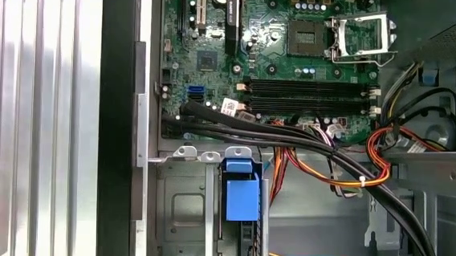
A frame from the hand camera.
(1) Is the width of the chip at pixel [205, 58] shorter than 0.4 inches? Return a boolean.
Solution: False
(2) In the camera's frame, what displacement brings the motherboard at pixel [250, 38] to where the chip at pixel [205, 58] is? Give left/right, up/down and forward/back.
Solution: Left 2 inches, down 1 inch, back 0 inches.
